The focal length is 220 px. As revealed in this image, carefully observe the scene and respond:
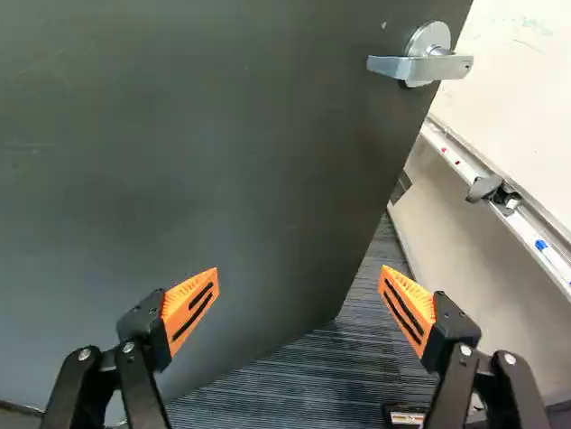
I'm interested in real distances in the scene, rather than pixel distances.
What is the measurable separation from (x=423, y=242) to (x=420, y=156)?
0.587m

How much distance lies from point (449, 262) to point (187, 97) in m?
1.190

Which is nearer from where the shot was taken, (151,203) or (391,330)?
(151,203)

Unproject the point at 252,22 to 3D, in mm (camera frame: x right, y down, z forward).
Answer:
(-33, -192, 222)

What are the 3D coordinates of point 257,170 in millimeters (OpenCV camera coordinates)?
(-42, -66, 330)

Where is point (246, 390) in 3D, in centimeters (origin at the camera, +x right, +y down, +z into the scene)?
(-14.3, 64.7, 76.7)

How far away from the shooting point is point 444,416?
7.3 centimetres

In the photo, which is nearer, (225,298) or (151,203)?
(151,203)

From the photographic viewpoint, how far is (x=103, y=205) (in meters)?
0.265

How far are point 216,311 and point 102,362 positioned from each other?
1.494 ft

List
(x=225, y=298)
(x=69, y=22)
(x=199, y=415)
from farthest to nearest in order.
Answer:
(x=199, y=415)
(x=225, y=298)
(x=69, y=22)

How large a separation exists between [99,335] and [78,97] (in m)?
0.408

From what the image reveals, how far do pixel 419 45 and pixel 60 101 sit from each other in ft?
1.395

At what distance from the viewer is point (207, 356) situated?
0.641 m

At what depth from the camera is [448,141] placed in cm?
90.7

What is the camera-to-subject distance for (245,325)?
0.627m

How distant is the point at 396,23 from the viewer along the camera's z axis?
282 millimetres

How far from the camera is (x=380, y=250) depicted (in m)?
1.314

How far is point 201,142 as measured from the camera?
0.890 feet

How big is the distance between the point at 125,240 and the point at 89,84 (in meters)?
0.193

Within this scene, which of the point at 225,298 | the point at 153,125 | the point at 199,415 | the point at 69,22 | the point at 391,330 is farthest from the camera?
the point at 391,330

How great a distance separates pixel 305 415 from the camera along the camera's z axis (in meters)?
0.716

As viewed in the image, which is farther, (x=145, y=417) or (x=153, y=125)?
(x=153, y=125)
